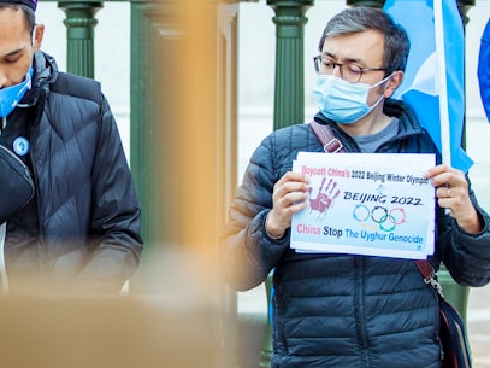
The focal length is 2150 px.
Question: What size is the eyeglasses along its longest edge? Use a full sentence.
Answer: Measured along its longest side, the eyeglasses are about 0.14 meters.

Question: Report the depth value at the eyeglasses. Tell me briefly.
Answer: The scene depth at the eyeglasses is 4.20 meters.

